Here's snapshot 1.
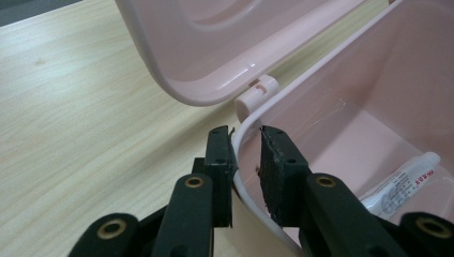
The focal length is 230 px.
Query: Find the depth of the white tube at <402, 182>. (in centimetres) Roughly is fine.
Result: 21 centimeters or so.
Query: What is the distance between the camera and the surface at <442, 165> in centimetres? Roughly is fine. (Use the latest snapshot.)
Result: Depth: 22 centimeters.
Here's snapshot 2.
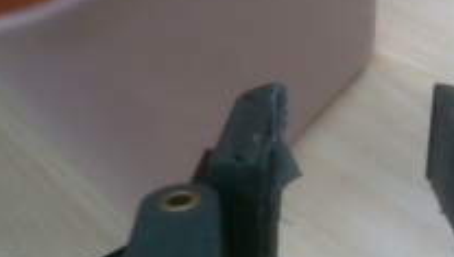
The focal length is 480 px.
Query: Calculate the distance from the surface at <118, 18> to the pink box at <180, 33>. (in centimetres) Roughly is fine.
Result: Roughly 2 centimeters.
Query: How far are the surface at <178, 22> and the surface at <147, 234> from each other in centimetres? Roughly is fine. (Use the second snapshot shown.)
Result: 6 centimeters
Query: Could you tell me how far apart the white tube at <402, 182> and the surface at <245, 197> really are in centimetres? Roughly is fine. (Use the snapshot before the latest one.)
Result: About 20 centimeters apart.
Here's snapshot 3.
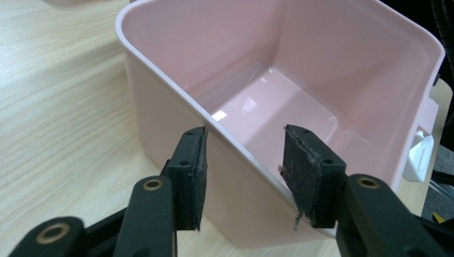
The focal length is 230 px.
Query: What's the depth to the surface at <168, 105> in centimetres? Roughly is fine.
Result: I'd estimate 11 centimeters.
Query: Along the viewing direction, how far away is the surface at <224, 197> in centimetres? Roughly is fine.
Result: 14 centimeters, roughly.
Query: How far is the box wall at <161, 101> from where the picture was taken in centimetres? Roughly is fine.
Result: Maybe 12 centimeters.
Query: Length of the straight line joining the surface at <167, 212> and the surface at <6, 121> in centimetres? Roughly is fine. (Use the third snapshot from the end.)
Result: Around 26 centimeters.
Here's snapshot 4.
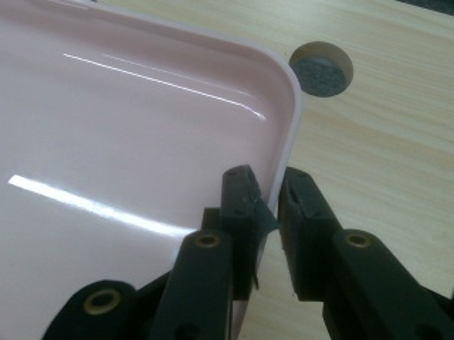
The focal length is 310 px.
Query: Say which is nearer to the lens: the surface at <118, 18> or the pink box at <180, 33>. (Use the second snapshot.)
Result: The surface at <118, 18> is nearer.
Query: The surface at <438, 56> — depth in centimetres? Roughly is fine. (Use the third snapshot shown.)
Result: Close to 19 centimeters.
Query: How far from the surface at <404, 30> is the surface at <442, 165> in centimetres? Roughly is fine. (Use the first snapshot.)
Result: Approximately 14 centimeters.
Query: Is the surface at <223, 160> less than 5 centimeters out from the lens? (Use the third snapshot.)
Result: nope
